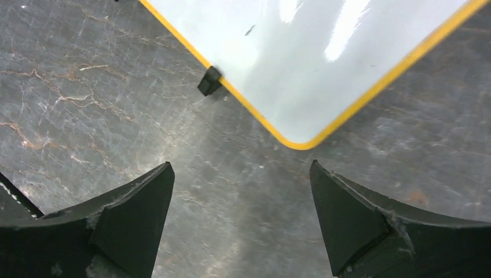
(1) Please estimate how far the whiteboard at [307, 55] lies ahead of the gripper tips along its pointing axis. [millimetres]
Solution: 82 mm
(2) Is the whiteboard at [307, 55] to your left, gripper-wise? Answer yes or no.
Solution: No
